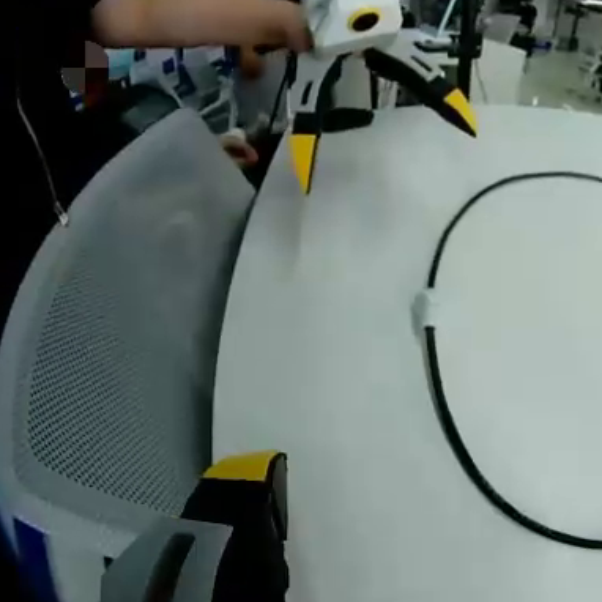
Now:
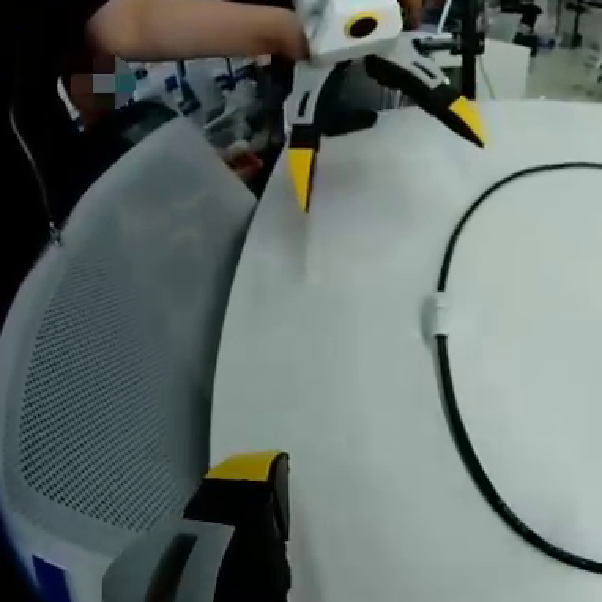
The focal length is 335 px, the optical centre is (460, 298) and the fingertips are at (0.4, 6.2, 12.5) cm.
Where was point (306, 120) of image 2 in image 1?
[308, 108]
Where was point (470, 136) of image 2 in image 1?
[465, 128]
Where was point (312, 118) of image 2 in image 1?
[314, 107]
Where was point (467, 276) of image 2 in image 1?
[456, 274]
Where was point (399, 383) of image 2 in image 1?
[391, 374]
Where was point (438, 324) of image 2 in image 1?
[428, 319]
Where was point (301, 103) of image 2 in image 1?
[304, 92]
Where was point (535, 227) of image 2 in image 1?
[521, 232]
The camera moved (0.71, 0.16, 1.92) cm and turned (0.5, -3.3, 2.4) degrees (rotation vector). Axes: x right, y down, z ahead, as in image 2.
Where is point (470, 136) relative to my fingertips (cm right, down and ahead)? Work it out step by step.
Match in image 1: (465, 128)
Lens distortion: too large to triangulate
Depth by eye ≈ 27.0 cm
Right of the camera ≈ 0.9 cm
Down from the camera ≈ -14.3 cm
From the fingertips = (right, down, depth) − fingertips = (0.9, -14.3, 27.0) − (0.4, 6.2, 12.5) = (0.5, -20.5, 14.5) cm
Is that point where the fingertips would close? no
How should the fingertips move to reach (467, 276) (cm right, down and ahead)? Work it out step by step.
Match in image 1: (456, 274)
Lens distortion: small
Without the rotation = (456, 274) rotated by (-0.5, 3.3, -2.4) degrees = (474, 277)
Parallax in x = 474 − 467 = 7 px, too small to triangulate
Depth by eye ≈ 26.4 cm
Right of the camera = (x − centre x) × depth ÷ focal length = (467 − 460) × 26.4 ÷ 335 = 0.6 cm
Down from the camera = (y − centre y) × depth ÷ focal length = (276 − 298) × 26.4 ÷ 335 = -1.7 cm
From the fingertips = (right, down, depth) − fingertips = (0.6, -1.7, 26.4) − (0.4, 6.2, 12.5) = (0.2, -7.9, 13.9) cm
Is that point where the fingertips would close? no
